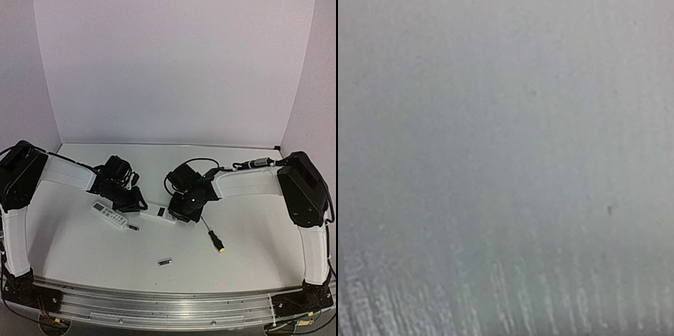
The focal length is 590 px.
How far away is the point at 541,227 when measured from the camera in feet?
0.332

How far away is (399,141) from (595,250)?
4.1 centimetres

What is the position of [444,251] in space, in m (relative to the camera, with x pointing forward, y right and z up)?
(0.093, -0.010, -0.013)

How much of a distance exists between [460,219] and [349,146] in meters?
0.021

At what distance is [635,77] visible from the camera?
111mm

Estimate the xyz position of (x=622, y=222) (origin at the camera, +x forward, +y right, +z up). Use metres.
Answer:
(0.109, 0.022, -0.010)

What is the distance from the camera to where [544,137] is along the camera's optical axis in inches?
4.01

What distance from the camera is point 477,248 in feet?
0.313

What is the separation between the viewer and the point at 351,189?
86 mm

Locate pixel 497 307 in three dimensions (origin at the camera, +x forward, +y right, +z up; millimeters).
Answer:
(97, -1, -23)

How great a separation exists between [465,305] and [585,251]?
0.025m

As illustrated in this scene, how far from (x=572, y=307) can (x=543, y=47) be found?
0.046m

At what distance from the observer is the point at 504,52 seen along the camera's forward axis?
0.099m

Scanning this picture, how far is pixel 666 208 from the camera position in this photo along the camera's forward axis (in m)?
0.114

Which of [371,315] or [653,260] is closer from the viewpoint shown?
[371,315]

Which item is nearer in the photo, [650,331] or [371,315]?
[371,315]

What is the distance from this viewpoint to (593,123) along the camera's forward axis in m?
0.107

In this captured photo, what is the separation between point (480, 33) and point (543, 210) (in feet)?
0.105

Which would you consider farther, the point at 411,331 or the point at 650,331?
the point at 650,331

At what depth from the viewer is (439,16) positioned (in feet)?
0.307
